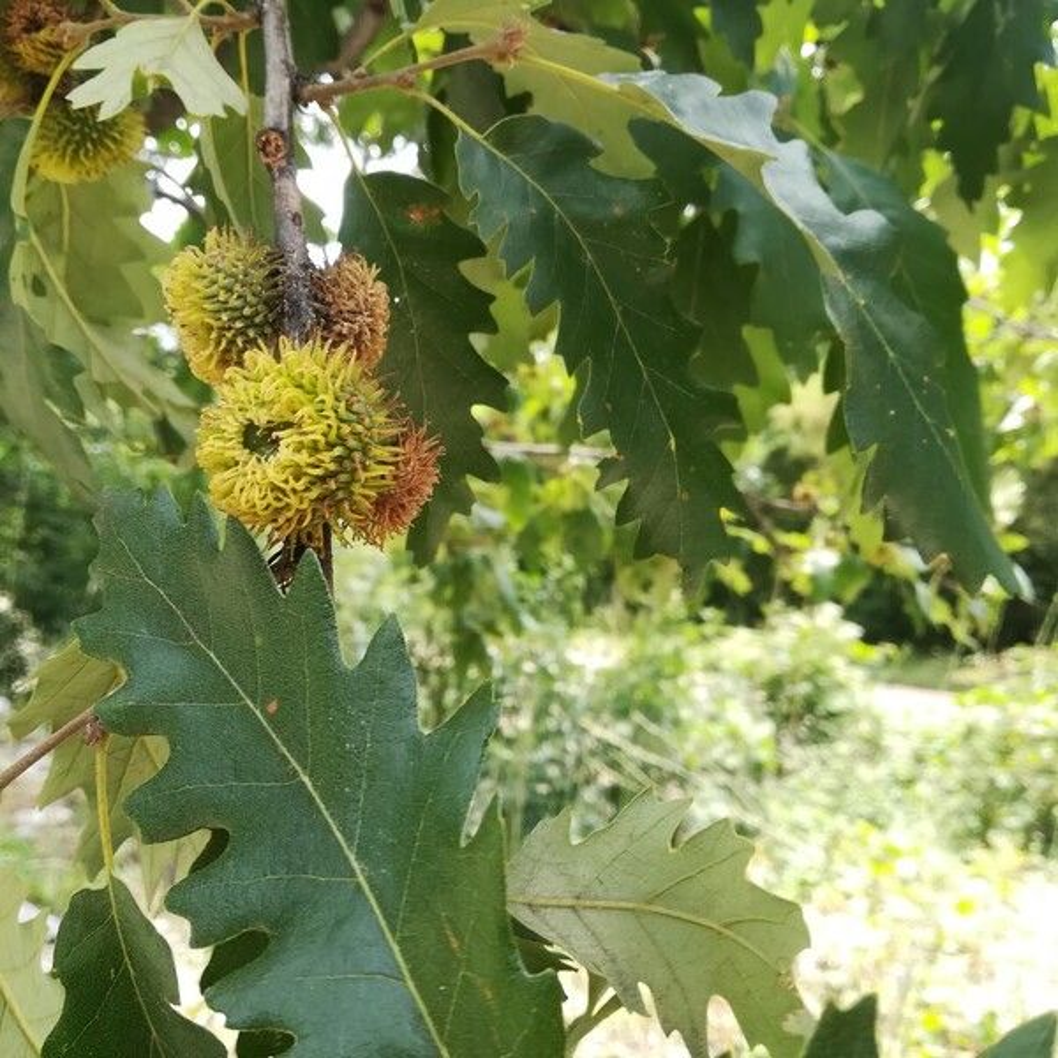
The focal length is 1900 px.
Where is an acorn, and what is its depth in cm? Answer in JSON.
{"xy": [304, 443], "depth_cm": 29.6}
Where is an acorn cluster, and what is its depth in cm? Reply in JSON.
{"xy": [297, 397], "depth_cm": 29.6}
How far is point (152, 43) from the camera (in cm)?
31.8
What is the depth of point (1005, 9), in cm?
51.5
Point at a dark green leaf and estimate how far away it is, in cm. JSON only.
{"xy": [311, 801], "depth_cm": 27.2}
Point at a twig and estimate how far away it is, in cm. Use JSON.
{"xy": [413, 71], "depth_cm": 35.6}
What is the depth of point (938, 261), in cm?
47.2
